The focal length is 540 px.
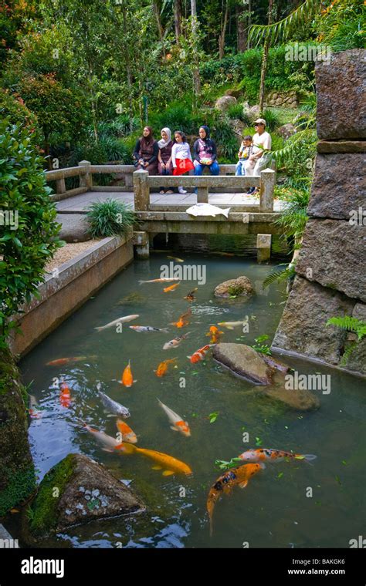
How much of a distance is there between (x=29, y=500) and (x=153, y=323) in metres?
4.40

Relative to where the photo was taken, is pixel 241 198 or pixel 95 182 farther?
pixel 95 182

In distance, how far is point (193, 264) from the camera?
1242 cm

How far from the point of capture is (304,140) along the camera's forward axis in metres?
11.6

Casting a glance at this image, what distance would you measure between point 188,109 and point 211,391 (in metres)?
14.8

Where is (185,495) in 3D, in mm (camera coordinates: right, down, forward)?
(24, 1821, 4863)

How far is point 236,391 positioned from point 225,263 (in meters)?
6.14

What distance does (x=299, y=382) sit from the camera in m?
6.84

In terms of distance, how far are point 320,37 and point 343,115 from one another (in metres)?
3.90

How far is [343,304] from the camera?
708 centimetres

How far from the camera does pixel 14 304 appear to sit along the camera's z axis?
5.16 m

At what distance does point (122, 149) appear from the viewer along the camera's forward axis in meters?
17.8

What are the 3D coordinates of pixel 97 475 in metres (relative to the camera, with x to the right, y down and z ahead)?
(-0.73, 1.56, 4.63)

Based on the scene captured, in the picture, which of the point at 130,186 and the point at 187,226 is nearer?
the point at 187,226

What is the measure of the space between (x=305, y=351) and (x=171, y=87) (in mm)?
15574

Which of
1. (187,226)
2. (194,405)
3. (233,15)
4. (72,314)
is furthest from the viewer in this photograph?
(233,15)

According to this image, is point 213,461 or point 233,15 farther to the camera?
point 233,15

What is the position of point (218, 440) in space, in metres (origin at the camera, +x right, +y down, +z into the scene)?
(0.37, 1.55, 5.69)

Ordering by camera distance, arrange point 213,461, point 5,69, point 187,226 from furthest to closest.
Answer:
point 5,69 → point 187,226 → point 213,461

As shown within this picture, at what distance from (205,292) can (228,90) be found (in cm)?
1808

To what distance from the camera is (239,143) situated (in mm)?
19125

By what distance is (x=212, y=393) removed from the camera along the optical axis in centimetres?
668

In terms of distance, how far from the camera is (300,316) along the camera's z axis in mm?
7402
